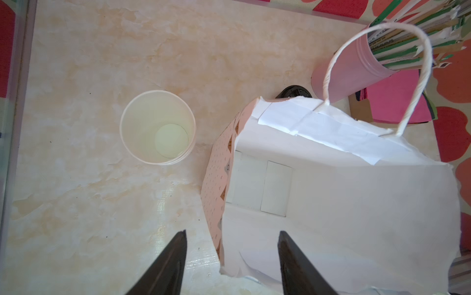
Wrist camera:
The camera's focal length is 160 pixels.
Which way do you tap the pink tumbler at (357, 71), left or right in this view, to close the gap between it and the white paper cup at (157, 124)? left
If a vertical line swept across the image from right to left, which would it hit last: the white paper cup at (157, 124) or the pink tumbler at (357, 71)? the white paper cup
